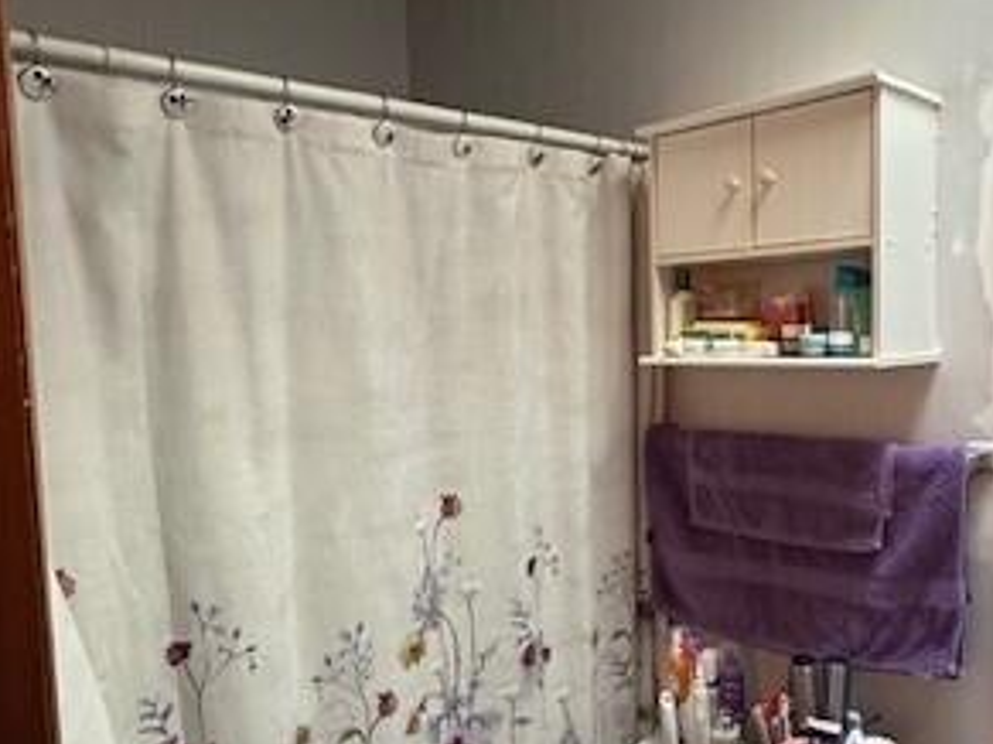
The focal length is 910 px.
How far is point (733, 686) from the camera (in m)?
1.553
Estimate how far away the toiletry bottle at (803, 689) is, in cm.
146.3
